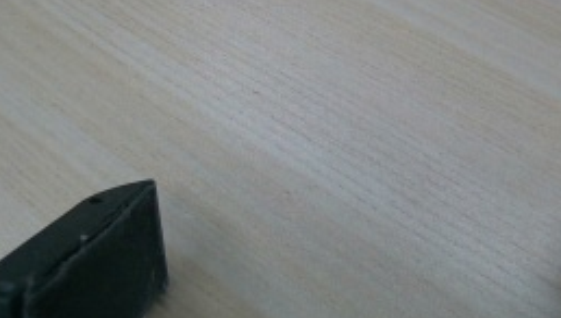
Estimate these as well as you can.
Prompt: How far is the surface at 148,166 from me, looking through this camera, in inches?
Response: 4.5 inches

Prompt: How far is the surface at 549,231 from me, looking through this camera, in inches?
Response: 3.8 inches

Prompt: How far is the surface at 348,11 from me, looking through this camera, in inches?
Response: 5.1 inches

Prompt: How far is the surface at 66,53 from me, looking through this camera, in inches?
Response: 5.3 inches

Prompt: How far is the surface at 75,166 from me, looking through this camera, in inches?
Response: 4.6 inches

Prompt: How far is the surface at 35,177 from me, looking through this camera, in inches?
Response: 4.6 inches

